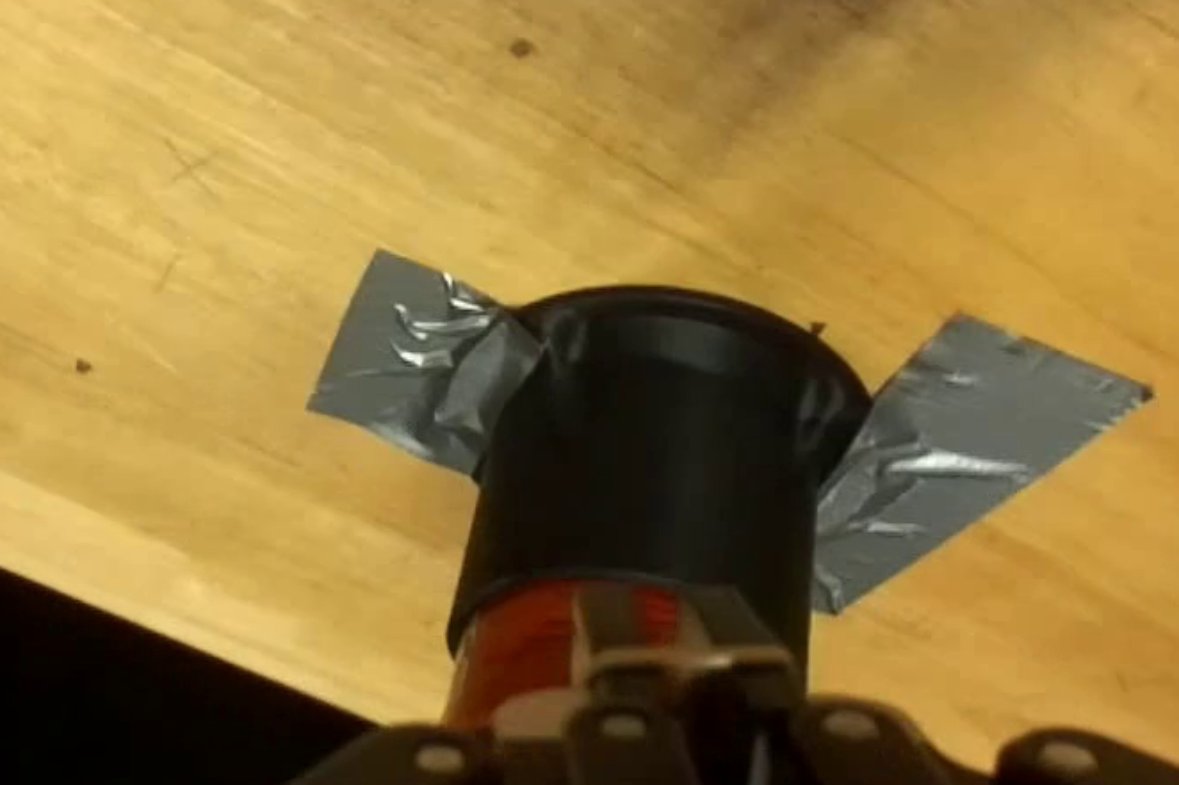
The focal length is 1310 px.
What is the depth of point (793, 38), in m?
0.230
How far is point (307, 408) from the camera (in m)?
0.350
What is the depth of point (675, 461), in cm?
27.5
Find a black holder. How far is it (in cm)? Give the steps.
Location: (650, 461)
Edges: (479, 457), (818, 506)
Apparent span = √((818 − 479)² + (506 − 457)²) = 343 px
True span ≈ 7.7 cm
Depth = focal length × true span ÷ apparent span = 1310 × 7.7 ÷ 343 = 29.4 cm
